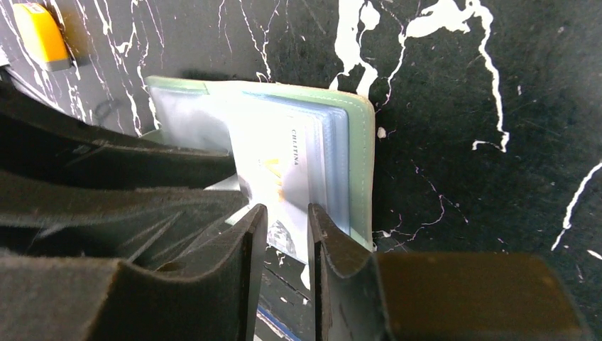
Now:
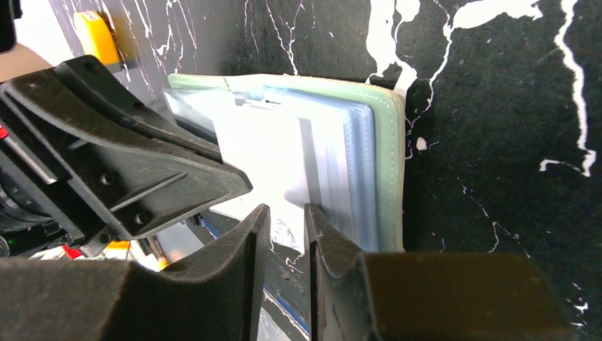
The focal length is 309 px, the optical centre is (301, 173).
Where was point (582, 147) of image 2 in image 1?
[500, 130]
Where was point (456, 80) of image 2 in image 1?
[408, 79]
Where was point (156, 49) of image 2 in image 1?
[116, 46]
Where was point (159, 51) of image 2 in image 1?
[119, 48]
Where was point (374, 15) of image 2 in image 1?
[342, 24]
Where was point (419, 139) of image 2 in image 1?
[380, 128]
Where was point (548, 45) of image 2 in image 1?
[474, 53]
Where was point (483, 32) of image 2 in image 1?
[429, 40]
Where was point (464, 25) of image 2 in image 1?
[414, 34]
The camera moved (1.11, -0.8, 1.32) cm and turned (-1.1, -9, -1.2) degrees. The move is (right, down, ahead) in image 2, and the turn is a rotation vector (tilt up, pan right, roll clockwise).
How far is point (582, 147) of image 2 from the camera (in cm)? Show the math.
Same point in image 1: (500, 130)
Lens distortion: small
Without the rotation = (500, 130) rotated by (1.1, 9, 1.2) degrees = (579, 123)
Disparity in y = 123 - 147 = -24 px
Pixels from centre = 123 - 173 = -50 px
Depth = (focal length * move down - pixels from centre * move ahead) / disparity = (309 * (-0.8) - (-50) * 1.32) / (-24) = (-247.2 - (-66)) / (-24) = -181.2 / (-24) = 7.5 cm
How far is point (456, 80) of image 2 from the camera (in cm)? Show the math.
Same point in image 1: (408, 79)
Lens distortion: small
Without the rotation = (408, 79) rotated by (1.1, 9, 1.2) degrees = (469, 68)
Disparity in x = 469 - 456 = 13 px
Pixels from centre = 469 - 301 = 168 px
Depth = (focal length * move right - pixels from centre * move ahead) / disparity = (309 * 1.11 - 168 * 1.32) / 13 = (342.99 - 221.76) / 13 = 121.23 / 13 = 9.3 cm
